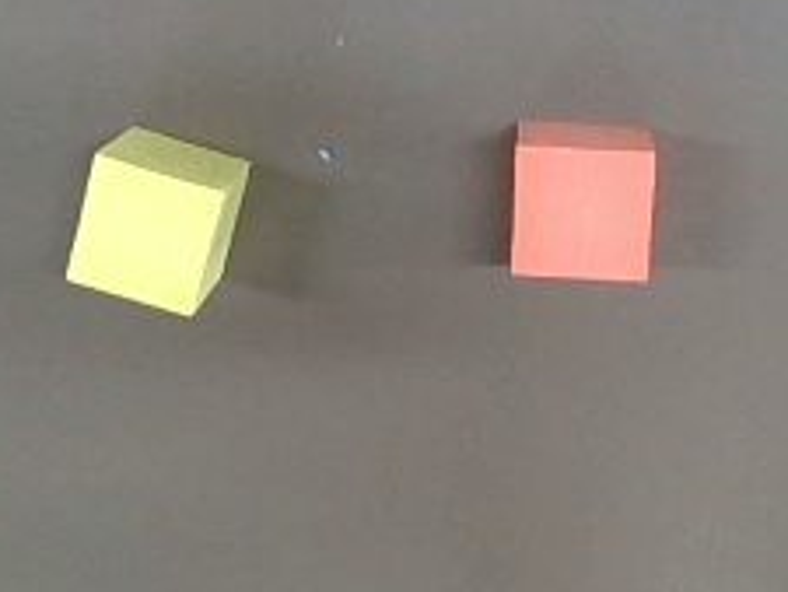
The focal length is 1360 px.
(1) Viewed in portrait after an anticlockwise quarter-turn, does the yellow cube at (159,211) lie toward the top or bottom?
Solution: bottom
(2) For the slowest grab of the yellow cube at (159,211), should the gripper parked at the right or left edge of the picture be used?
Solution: right
